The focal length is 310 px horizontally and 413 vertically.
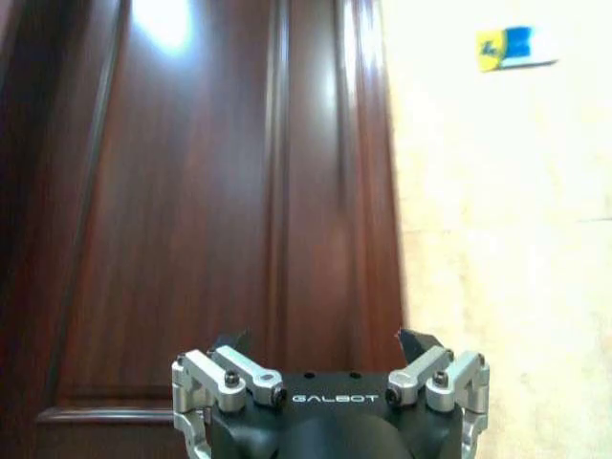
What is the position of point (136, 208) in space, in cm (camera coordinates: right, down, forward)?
(-26.5, -2.9, 47.8)

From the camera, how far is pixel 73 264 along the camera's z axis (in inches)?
18.08

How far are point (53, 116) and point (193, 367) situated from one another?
59.5 centimetres

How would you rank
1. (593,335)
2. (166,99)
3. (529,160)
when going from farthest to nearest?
(166,99), (529,160), (593,335)

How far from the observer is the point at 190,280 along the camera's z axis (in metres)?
0.45

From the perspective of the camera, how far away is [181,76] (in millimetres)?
523

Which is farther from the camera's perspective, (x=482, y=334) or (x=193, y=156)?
(x=193, y=156)

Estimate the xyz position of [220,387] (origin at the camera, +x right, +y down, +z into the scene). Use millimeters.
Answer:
(-34, 45, 121)

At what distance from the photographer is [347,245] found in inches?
16.59

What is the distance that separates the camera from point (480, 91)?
499 millimetres

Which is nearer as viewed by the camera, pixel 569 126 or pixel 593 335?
pixel 593 335

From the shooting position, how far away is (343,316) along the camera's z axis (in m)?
0.41

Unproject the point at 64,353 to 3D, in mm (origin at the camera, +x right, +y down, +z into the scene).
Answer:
(-343, 126, 435)

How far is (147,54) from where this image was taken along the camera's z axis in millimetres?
530

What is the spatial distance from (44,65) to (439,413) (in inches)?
28.27

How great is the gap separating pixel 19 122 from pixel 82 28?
179mm

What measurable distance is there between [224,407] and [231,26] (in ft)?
1.85

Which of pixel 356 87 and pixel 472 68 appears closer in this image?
pixel 356 87

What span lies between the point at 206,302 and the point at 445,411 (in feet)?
1.25

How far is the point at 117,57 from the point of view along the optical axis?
1.779ft

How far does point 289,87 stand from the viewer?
51.9 centimetres

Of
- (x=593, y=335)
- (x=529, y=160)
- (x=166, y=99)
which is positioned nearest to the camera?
(x=593, y=335)

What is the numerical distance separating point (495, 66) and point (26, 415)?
0.80 m
